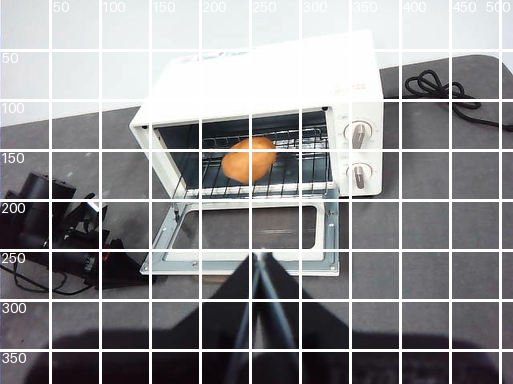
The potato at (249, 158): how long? 8.9 centimeters
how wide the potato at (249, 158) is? 6.2 centimeters
